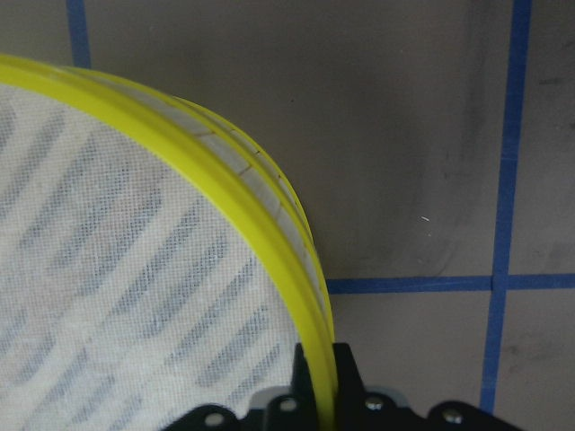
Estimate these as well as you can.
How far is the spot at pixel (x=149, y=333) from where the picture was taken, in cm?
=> ~15.6 cm.
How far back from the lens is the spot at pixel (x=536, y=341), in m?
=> ~0.264 m.
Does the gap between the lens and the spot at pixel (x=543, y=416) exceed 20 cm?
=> Yes.
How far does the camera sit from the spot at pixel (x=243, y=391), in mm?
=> ~161 mm.
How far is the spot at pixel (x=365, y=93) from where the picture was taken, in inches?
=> ~9.1 in.
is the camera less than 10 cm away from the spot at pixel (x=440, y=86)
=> No.
